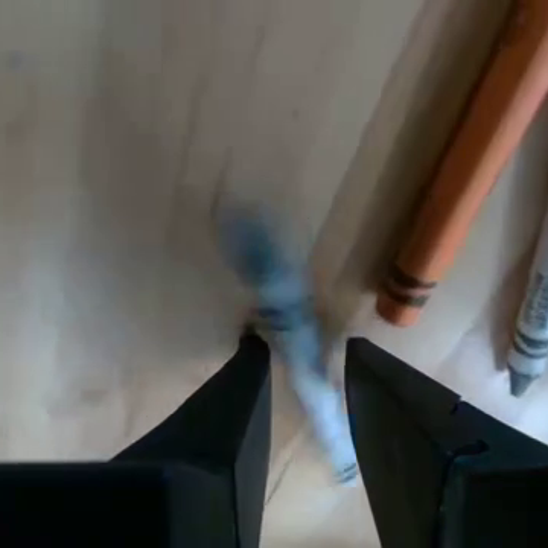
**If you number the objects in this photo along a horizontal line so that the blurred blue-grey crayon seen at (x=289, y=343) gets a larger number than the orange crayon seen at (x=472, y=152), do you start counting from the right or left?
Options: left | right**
right

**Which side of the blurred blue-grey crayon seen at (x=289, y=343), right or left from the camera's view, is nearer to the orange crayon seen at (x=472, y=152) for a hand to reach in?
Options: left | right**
right

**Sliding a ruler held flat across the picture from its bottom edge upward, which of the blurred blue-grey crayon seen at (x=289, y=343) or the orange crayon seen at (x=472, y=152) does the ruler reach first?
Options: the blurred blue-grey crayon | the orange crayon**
the blurred blue-grey crayon

